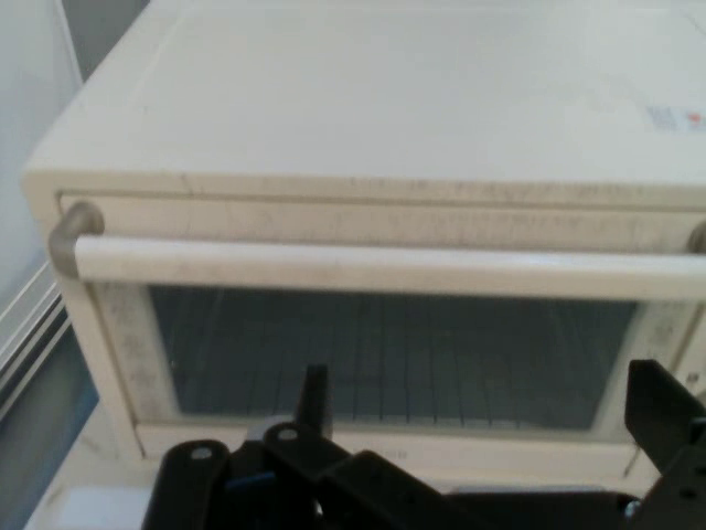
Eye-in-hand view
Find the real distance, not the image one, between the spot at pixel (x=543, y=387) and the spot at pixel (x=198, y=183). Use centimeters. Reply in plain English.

Around 28.1 centimeters, point to point.

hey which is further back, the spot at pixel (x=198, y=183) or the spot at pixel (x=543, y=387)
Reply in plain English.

The spot at pixel (x=543, y=387) is the farther one.

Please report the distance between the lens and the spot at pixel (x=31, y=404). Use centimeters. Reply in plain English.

73.6 centimeters.

